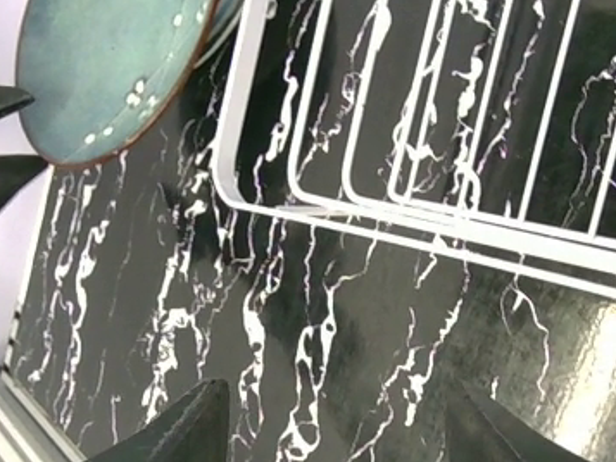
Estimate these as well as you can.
Does the gap between the lens and the point at [137, 4] exceed 70 cm? Return a boolean.
=> False
What depth would a depth sensor at the camera report for the point at [363, 269]?
=> 36.5 cm.
Checking: how far is the point at [107, 418] from the point at [137, 4]?
=> 30.7 cm.
Determine the distance from the point at [613, 204] to the point at [452, 206].
=> 7.8 cm.
What is the depth value of the point at [452, 206]?
=> 33.1 cm.
depth of the point at [613, 204]
=> 27.6 cm.
Does the point at [107, 418] lie beyond 100 cm of the camera? Return a boolean.
=> False
Taking 80 cm as the threshold, is the point at [230, 447] beyond it from the camera? Return a boolean.
=> False
